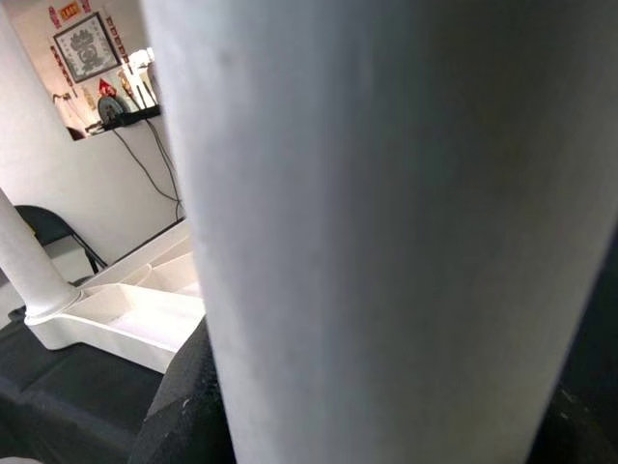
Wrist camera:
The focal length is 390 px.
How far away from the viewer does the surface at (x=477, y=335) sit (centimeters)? 5 cm
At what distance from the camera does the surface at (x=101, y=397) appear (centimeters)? 27 cm
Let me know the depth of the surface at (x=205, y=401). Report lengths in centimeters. 6 cm
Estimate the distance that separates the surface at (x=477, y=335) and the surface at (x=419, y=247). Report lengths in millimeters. 15 mm
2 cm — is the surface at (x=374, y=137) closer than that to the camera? No
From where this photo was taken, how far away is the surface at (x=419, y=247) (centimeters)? 5 cm
